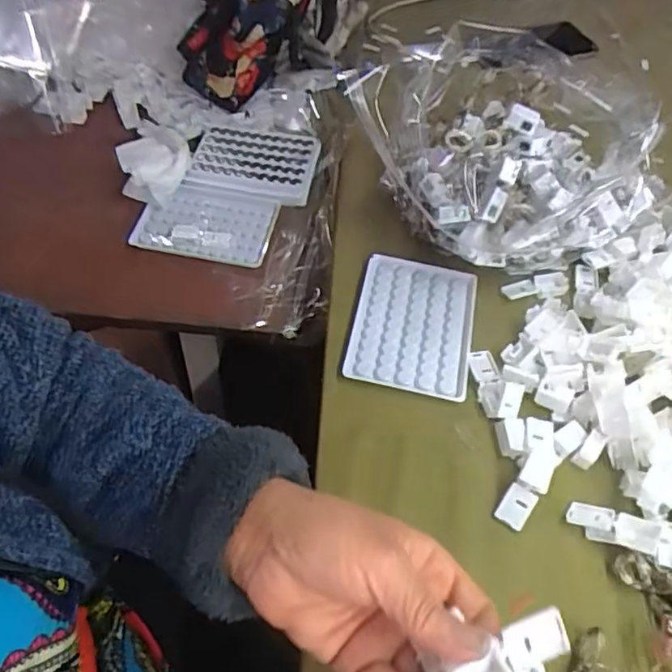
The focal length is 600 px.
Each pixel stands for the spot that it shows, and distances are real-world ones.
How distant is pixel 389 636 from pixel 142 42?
68.4 centimetres

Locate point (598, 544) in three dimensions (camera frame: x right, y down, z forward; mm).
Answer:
(173, 137, 398)

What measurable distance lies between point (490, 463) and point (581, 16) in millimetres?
650

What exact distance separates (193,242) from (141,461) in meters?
0.299

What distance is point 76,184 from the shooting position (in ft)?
2.093

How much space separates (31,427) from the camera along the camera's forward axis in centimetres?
35.3

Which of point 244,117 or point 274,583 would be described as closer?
point 274,583

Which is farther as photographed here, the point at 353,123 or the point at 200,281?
the point at 353,123

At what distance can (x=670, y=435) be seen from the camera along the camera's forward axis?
42.0 cm

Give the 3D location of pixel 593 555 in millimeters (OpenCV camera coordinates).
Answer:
(168, 144, 395)

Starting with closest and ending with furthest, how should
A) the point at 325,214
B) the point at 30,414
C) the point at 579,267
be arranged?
the point at 30,414
the point at 579,267
the point at 325,214

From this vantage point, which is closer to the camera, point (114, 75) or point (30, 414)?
point (30, 414)

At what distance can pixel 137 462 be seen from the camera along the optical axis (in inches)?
12.96

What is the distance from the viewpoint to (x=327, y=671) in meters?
0.334

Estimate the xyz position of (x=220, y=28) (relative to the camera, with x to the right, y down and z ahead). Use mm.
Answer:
(-118, -315, 619)

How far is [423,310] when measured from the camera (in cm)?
50.0

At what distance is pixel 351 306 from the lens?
502mm

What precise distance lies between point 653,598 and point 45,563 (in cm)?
36.0

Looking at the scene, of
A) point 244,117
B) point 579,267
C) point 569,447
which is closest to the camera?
point 569,447

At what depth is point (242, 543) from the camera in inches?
11.46

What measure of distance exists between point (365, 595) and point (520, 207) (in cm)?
32.3

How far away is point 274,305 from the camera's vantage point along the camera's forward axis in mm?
551

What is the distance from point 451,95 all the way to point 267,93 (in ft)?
0.854
